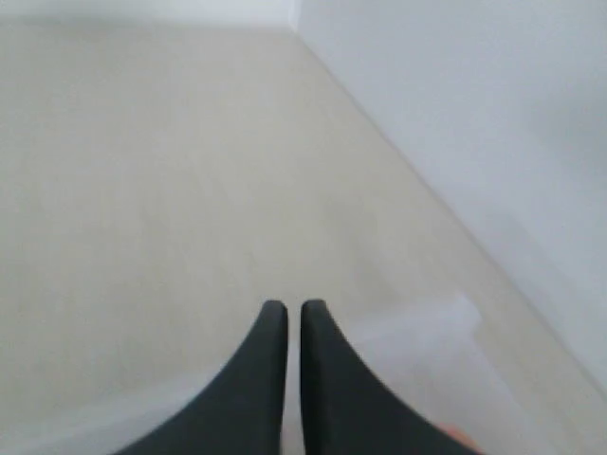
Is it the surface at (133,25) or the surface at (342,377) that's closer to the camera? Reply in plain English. The surface at (342,377) is closer to the camera.
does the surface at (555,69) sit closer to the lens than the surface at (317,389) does No
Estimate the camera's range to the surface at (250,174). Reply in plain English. Maybe 45.4 cm.
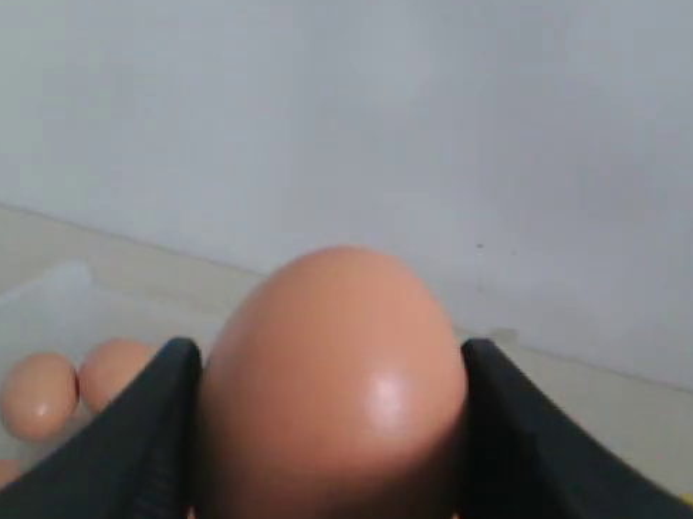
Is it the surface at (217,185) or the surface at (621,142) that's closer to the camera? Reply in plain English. The surface at (621,142) is closer to the camera.
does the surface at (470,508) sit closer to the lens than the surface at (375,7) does Yes
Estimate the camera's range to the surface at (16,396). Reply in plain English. Maybe 39.0 cm.
